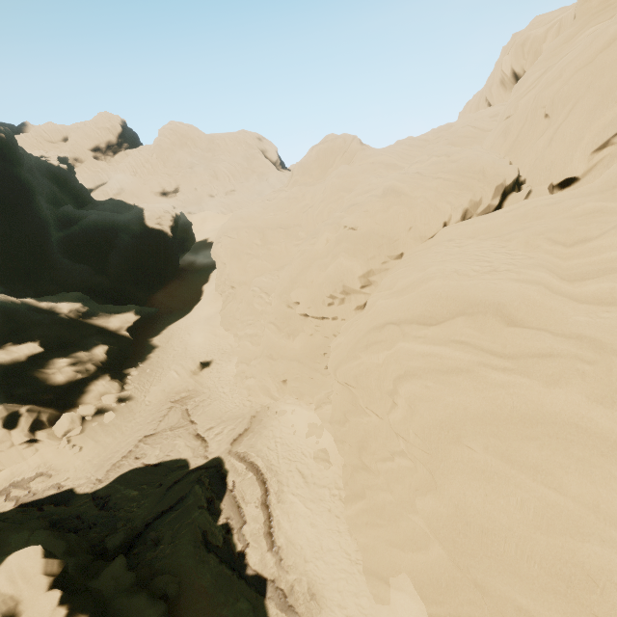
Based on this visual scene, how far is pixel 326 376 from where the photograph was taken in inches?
767

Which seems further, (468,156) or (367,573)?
(468,156)

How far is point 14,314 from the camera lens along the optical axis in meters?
24.9

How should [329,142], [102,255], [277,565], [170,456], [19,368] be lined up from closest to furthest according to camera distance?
[277,565] < [170,456] < [19,368] < [329,142] < [102,255]

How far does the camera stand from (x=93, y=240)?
43.9 meters

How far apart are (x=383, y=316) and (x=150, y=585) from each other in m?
14.0

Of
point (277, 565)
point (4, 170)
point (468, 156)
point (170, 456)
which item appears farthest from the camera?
point (4, 170)

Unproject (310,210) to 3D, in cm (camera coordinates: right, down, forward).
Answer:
(20, -800, 2523)

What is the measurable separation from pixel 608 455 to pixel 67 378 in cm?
2991

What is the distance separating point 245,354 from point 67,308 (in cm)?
1902

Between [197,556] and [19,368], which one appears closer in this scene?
[197,556]

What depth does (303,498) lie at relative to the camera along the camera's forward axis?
48.4 ft

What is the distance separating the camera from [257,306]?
24.5 meters

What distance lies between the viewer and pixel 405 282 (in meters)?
11.1

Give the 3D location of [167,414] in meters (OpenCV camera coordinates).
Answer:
(-10.29, 7.69, 22.48)

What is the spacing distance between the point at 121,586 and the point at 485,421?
1480 centimetres

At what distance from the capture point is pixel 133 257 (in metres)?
42.8

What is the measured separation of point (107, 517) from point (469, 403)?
18.5m

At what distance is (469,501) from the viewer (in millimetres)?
7473

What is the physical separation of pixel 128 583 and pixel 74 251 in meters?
44.2

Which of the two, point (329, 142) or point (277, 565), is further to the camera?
point (329, 142)

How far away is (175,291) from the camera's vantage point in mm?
44250

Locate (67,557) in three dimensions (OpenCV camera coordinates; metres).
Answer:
(-10.01, 10.37, 12.84)
